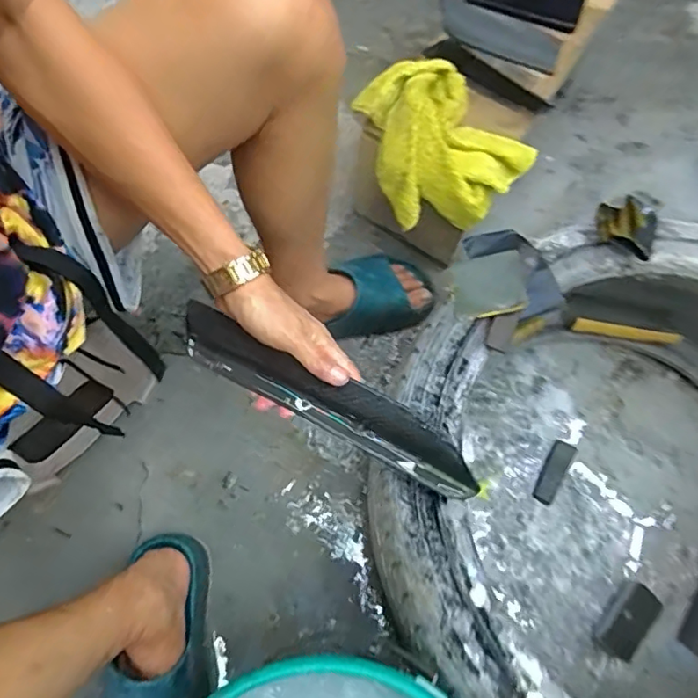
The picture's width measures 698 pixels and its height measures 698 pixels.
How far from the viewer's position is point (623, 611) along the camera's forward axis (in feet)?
2.128

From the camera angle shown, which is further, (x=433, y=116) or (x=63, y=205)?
(x=433, y=116)

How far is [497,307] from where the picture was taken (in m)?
0.543

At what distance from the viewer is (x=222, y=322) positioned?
0.466 m

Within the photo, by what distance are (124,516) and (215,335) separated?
0.349 metres

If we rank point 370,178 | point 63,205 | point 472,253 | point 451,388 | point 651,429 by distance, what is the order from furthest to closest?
point 370,178
point 651,429
point 472,253
point 451,388
point 63,205

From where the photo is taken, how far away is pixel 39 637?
1.382 feet

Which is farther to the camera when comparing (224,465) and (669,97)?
(669,97)

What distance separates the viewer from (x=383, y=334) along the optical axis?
0.775 metres

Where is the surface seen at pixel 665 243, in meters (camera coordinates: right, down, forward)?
(0.341, -0.114, 0.588)

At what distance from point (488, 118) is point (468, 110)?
0.027m

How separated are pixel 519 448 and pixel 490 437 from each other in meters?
0.041

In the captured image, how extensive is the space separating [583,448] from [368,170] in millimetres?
510

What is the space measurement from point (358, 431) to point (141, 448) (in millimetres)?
388

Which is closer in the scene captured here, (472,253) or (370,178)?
(472,253)

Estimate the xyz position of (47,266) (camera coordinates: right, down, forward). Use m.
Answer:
(-0.244, -0.066, 0.441)

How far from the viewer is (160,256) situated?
81.2 cm

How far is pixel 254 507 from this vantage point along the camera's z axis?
0.704m

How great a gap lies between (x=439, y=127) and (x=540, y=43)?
0.237 meters

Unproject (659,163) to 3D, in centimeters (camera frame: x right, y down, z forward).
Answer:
(51.6, -30.7, 90.6)

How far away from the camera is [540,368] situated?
775mm

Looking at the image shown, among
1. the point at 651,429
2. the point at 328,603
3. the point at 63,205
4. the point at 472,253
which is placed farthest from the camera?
the point at 651,429

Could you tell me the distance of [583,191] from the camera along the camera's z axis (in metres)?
0.889
